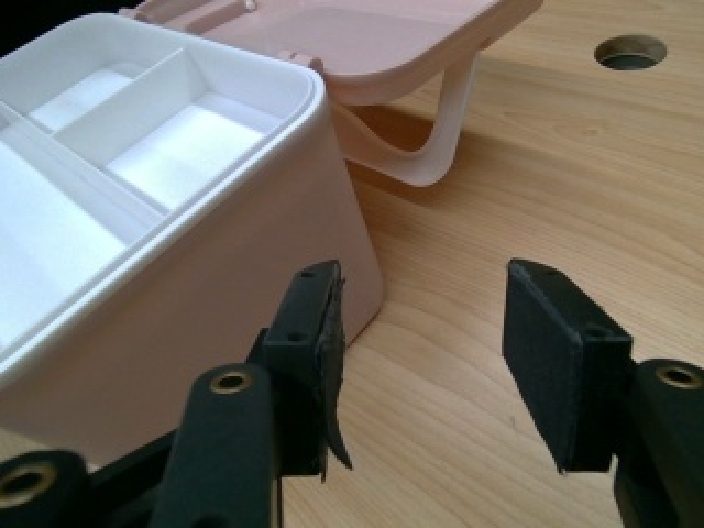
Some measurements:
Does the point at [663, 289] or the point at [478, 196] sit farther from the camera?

point at [478, 196]

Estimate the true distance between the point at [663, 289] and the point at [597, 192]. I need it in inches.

2.9

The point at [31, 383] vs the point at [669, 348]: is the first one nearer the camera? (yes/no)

yes

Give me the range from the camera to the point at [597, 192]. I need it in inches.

10.9

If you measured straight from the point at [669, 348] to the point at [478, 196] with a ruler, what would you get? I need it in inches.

5.4

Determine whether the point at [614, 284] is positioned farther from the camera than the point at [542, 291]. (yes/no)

yes

